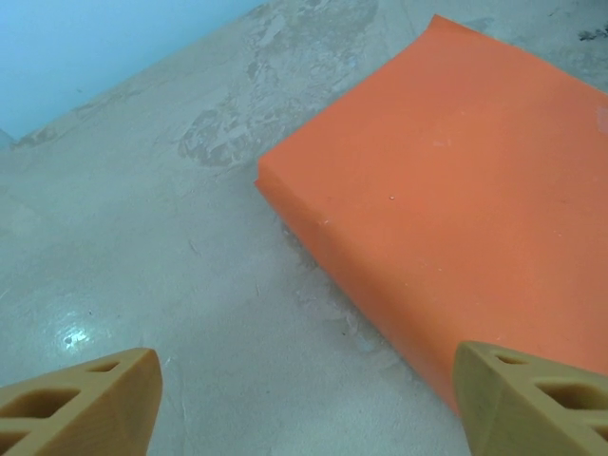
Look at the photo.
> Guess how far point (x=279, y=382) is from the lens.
It's 220 mm away.
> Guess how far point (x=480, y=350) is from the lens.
It's 84 mm away.
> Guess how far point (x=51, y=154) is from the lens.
It's 370 mm away.
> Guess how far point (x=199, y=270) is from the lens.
It's 269 mm away.
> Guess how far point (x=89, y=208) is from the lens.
It's 322 mm away.
